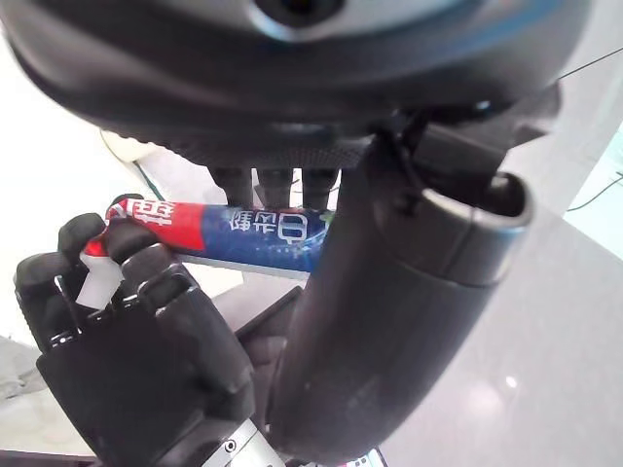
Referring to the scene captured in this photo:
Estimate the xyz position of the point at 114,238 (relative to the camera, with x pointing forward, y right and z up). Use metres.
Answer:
(0.136, -0.093, 0.002)

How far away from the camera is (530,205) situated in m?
0.06

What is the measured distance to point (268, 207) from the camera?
0.417 feet

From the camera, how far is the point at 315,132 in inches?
2.19

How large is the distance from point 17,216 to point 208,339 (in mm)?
479

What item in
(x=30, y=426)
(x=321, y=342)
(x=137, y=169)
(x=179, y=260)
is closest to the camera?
(x=321, y=342)

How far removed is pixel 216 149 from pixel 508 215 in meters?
0.06

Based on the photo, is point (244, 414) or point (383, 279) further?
point (244, 414)

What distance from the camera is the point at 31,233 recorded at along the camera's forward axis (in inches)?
16.50

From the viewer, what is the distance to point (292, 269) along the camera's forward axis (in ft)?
0.40

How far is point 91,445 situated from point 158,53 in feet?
0.61

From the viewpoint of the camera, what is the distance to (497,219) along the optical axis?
2.09 inches

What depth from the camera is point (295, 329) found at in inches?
3.49

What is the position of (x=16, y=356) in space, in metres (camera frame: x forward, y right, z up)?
(0.222, -0.231, -0.088)

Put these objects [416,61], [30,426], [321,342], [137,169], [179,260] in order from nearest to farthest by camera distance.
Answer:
[416,61] < [321,342] < [179,260] < [30,426] < [137,169]

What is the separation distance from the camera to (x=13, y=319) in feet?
0.73

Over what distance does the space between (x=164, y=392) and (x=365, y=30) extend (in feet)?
0.59

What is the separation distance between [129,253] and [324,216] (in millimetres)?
91

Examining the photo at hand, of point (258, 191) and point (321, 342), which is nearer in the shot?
point (321, 342)

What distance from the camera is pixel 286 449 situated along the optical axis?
0.10 metres

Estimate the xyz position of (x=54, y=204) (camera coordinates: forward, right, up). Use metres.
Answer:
(0.466, -0.417, 0.062)

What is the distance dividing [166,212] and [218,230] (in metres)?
0.03

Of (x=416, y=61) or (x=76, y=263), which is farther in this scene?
(x=76, y=263)
